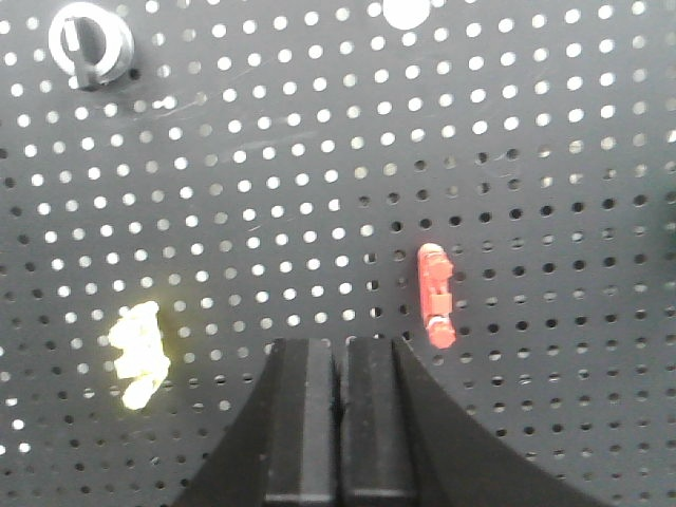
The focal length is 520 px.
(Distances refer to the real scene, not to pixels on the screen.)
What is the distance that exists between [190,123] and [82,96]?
59mm

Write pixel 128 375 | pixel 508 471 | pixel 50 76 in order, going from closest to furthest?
1. pixel 508 471
2. pixel 50 76
3. pixel 128 375

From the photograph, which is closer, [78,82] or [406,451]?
[406,451]

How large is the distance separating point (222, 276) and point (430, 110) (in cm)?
14.8

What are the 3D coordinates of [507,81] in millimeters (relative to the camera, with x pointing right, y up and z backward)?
(88, 79, -270)

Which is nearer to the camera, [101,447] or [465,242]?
[465,242]

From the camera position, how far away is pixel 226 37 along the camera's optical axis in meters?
0.27

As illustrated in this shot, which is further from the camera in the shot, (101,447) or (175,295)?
(101,447)

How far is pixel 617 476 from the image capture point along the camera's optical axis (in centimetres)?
31.7

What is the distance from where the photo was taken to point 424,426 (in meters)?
0.08

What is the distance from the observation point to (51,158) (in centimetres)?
29.2

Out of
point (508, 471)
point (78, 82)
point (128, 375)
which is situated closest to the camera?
point (508, 471)

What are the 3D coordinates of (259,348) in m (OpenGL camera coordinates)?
(-0.046, -0.066, -0.307)

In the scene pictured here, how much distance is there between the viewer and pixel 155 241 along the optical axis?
29.8 cm

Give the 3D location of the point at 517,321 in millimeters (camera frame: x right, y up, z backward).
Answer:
(101, -48, -296)

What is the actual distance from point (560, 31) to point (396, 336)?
0.18m

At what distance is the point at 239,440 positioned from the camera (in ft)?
0.26

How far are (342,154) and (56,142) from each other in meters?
0.16

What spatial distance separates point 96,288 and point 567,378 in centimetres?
27.7

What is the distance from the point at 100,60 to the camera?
26.4 centimetres

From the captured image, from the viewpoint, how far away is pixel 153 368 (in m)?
0.30

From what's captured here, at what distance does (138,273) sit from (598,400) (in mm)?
275

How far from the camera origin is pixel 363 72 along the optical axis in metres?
0.27
